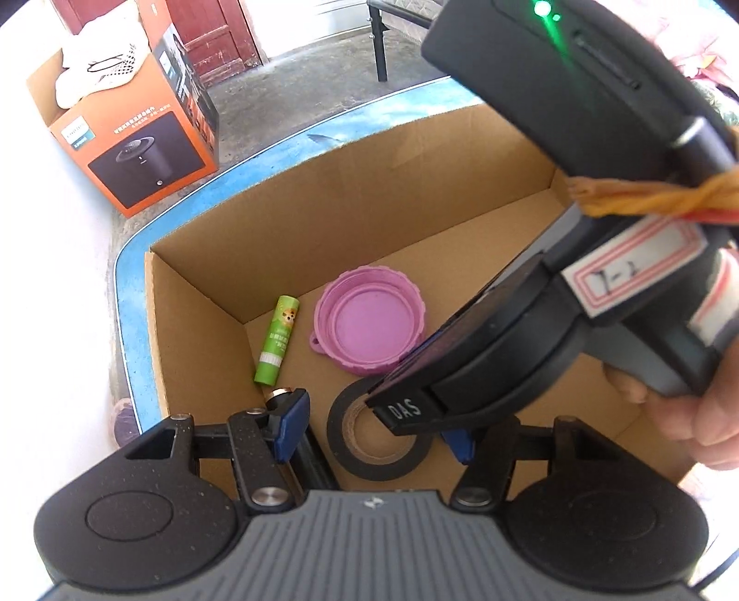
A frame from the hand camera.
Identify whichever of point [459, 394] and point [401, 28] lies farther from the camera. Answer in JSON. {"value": "point [401, 28]"}
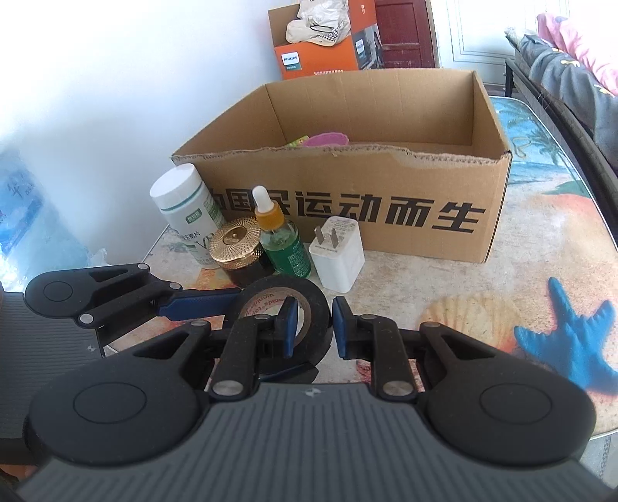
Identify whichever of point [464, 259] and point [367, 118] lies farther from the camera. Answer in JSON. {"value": "point [367, 118]"}
